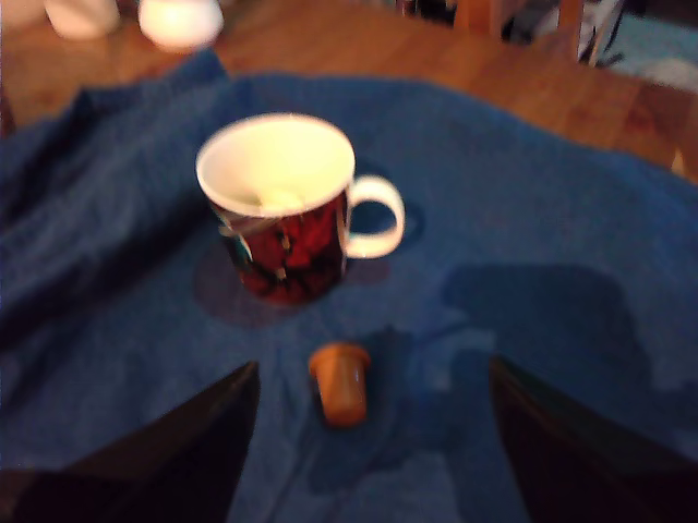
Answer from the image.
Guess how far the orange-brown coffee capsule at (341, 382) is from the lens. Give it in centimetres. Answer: 22.8
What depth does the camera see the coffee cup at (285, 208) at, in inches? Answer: 9.0
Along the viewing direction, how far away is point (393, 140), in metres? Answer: 0.367
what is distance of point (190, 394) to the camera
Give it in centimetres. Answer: 24.8
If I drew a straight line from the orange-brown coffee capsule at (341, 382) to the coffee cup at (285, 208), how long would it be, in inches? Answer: 3.4
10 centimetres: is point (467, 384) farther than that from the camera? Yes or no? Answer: yes
